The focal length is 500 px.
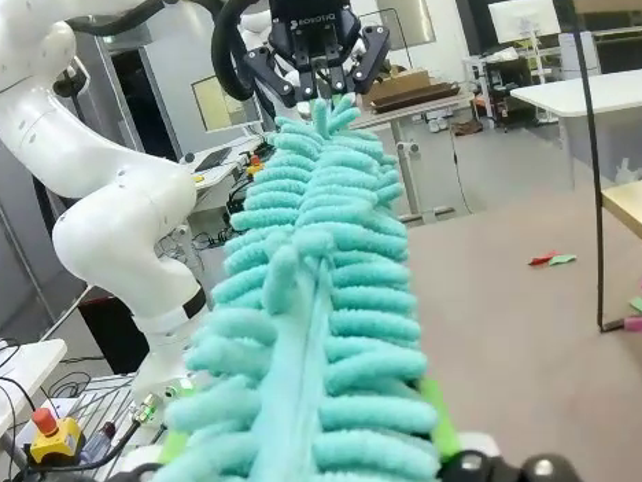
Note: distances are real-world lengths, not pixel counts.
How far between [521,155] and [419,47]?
8.531ft

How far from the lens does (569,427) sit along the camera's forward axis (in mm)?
375

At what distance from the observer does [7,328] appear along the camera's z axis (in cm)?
294.3

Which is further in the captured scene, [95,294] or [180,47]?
[180,47]

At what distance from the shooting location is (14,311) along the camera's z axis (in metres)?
3.062

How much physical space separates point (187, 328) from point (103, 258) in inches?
6.80

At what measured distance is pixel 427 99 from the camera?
6.615 ft

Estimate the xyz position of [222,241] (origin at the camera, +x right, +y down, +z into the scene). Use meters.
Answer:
(-0.493, -0.001, 2.447)

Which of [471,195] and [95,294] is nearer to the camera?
[95,294]

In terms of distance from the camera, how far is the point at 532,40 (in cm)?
461.6

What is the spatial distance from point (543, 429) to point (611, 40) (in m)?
6.968

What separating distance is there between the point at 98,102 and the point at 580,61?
5.096 meters

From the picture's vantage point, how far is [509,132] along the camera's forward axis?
4683 mm

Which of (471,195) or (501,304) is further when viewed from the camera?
(471,195)

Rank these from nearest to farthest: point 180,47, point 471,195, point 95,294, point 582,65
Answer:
point 582,65 < point 95,294 < point 471,195 < point 180,47

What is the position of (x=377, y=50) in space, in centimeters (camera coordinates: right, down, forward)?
(5.0, -16.3, 39.9)

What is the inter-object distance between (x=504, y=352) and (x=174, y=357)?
0.470 metres

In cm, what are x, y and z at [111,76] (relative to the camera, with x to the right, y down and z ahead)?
(-219.7, -177.8, 471.8)

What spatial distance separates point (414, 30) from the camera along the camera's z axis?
565.3cm

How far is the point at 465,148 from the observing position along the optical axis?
14.927ft

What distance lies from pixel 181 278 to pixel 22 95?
0.364 m

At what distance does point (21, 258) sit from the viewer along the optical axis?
3.228 m

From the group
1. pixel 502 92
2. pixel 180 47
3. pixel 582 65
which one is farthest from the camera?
pixel 180 47
